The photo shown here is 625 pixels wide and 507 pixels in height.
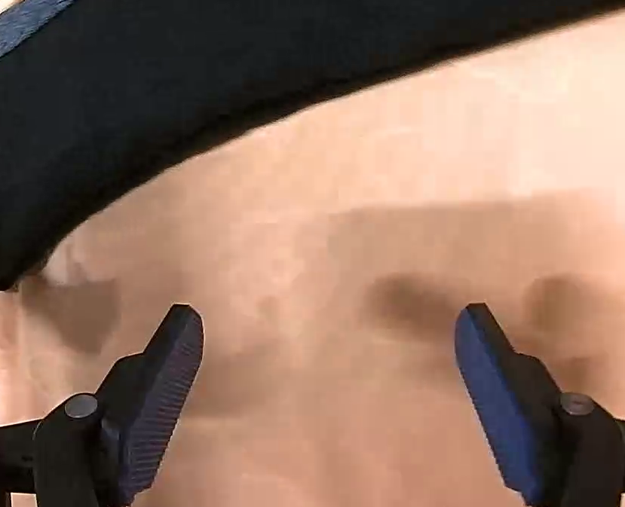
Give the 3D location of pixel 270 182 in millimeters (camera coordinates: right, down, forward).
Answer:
(-17, -28, 186)

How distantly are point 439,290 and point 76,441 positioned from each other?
126 millimetres

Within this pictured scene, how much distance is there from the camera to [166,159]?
0.204 meters

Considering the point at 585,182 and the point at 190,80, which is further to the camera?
the point at 190,80

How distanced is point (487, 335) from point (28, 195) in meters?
0.243

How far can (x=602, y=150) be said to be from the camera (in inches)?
5.49

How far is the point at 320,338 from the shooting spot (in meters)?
0.177

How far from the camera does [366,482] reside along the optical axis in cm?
17.3

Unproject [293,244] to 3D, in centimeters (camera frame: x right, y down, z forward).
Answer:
(-0.7, -0.3, 18.3)

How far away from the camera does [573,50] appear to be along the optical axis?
0.143 meters

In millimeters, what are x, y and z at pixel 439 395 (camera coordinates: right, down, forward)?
(46, 53, 162)

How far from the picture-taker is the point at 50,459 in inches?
2.86

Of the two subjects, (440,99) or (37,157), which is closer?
(440,99)

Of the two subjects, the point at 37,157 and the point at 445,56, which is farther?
the point at 37,157

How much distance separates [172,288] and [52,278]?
91mm

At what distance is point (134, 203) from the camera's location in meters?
0.211

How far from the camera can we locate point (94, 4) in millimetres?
215

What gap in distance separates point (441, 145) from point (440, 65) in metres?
0.034

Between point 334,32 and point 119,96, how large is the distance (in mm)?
112

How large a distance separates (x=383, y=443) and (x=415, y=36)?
0.158m

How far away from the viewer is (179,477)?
20.4cm
